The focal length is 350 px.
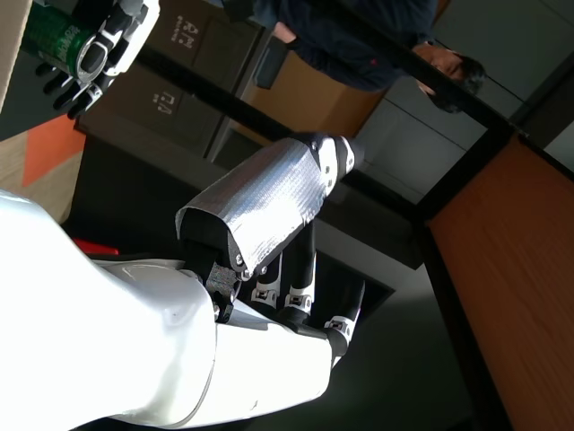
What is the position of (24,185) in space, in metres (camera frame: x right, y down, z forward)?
(-1.627, -0.200, 2.142)

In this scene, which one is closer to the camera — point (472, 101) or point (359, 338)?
point (472, 101)

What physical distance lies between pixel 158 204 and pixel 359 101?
1.824 meters

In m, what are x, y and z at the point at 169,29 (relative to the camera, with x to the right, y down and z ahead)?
(-0.590, -0.934, 1.727)

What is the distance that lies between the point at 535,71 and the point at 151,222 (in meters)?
2.896

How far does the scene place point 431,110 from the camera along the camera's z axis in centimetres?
206.5

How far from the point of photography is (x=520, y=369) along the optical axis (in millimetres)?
494

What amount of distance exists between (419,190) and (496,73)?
80.7 centimetres

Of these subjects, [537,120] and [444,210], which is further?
[537,120]

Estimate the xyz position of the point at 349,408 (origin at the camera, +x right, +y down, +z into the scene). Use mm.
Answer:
(598, 1890, 3474)

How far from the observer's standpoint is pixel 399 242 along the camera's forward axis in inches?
102.15

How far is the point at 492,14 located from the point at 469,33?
0.120m

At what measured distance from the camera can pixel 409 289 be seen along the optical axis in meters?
2.538

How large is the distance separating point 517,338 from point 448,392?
320.0 centimetres

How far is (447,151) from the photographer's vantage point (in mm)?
2184

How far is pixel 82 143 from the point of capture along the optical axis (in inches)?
103.56

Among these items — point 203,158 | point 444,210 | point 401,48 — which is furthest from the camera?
point 203,158

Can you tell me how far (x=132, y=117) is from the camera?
2080 mm

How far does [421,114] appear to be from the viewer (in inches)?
82.04

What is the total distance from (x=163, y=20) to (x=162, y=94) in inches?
15.86

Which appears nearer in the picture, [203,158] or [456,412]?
[203,158]

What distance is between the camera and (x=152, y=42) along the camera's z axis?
5.810 feet

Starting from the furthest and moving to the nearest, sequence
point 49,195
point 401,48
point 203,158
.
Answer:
point 49,195 → point 203,158 → point 401,48
